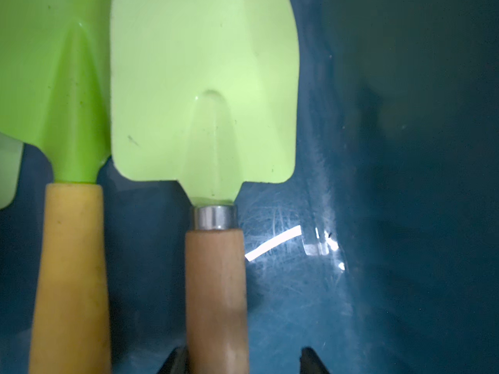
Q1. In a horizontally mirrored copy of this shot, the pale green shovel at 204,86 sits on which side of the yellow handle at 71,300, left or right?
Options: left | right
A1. left

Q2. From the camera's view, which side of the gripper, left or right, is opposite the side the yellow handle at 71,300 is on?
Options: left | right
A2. right

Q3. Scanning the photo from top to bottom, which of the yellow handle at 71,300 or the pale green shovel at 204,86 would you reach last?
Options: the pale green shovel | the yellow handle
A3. the yellow handle

